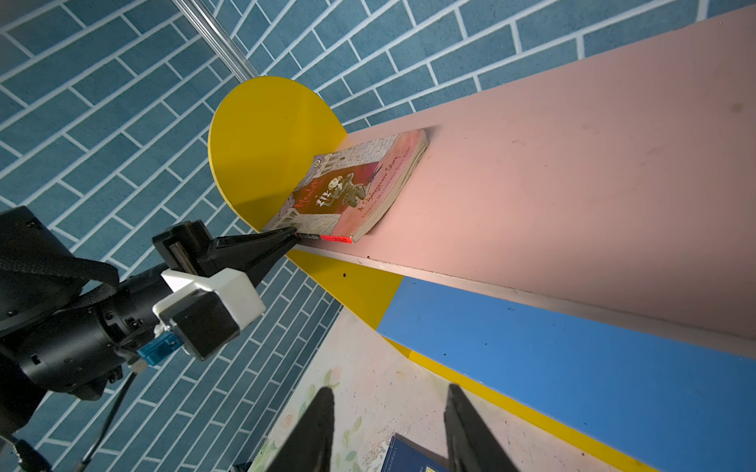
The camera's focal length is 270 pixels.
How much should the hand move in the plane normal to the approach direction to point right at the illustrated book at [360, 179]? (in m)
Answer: left 0.024 meters, then up 0.021 meters
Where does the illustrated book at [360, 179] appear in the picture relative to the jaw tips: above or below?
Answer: above
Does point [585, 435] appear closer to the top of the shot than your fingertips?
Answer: no
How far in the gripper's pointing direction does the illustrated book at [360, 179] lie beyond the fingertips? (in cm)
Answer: around 20.9 centimeters
